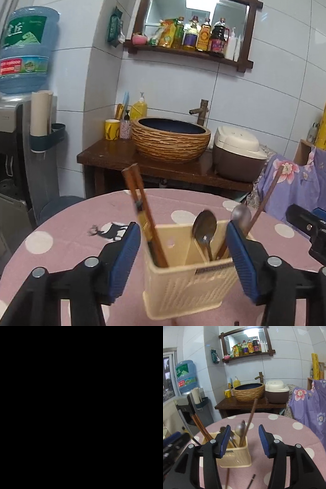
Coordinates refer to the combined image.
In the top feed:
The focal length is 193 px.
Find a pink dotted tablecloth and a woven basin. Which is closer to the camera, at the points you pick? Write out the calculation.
Pink dotted tablecloth: at (63, 247), depth ≈ 32.4 cm
Woven basin: at (170, 139), depth ≈ 75.5 cm
Depths: 32.4 < 75.5
Closer: pink dotted tablecloth
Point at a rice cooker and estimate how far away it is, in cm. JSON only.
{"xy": [237, 153], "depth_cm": 71.3}
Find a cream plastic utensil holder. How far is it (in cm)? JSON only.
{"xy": [187, 288], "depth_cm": 20.5}
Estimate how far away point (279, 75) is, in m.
1.001
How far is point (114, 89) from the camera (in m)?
1.010
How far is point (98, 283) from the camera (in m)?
0.064
